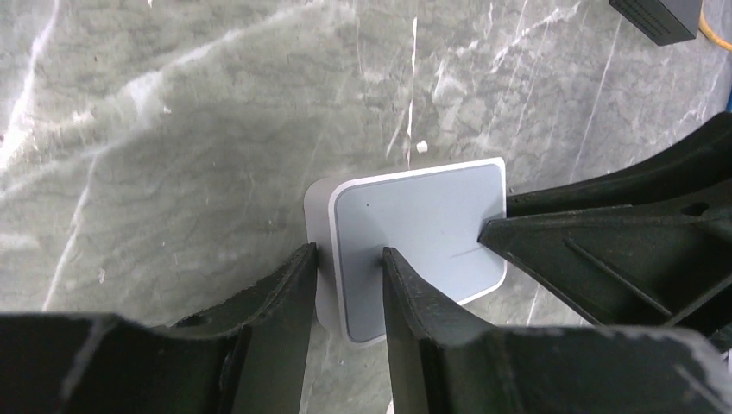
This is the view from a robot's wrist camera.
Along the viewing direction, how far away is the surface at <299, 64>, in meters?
0.148m
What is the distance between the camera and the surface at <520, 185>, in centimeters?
23.6cm
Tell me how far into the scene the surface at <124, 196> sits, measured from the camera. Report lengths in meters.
0.120m
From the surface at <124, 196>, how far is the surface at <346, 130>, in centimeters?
8.7cm
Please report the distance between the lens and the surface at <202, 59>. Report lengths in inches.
5.0in
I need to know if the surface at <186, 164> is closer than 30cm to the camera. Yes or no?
Yes
